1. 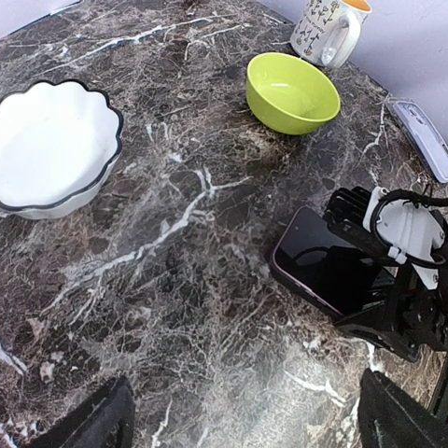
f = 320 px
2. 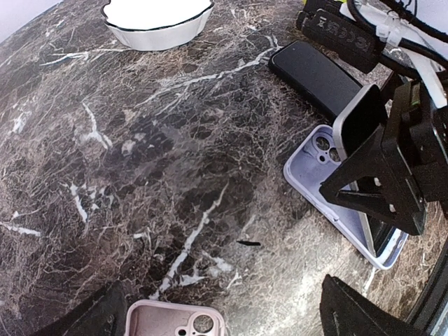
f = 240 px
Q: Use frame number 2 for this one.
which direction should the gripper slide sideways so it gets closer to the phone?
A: right
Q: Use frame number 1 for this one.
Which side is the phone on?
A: right
